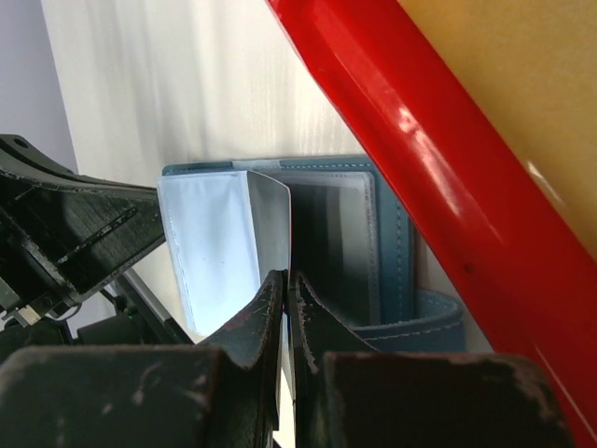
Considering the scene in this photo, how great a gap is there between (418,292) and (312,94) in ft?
0.25

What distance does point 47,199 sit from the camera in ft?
0.63

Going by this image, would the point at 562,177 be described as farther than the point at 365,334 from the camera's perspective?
No

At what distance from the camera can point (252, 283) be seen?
18.6 cm

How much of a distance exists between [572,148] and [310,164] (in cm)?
8.3

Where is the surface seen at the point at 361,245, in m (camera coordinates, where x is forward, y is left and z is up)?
(0.124, -0.021, -0.006)

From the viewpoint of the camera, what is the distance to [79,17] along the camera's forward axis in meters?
0.34

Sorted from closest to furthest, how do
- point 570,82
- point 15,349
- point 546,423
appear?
point 546,423, point 570,82, point 15,349

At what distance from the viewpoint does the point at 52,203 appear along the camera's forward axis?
0.19 m

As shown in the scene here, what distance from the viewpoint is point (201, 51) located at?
7.22 inches

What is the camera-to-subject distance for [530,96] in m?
0.08

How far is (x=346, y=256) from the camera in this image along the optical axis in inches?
5.15

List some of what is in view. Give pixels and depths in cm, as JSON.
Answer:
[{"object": "gold card", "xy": [522, 76], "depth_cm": 7.7}]

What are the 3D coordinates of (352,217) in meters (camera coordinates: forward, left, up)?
(0.124, -0.018, 0.003)

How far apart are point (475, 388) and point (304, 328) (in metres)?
0.06

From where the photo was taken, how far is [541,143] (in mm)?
76

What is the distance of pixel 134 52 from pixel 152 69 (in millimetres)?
33

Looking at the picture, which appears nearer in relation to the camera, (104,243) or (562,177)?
(562,177)
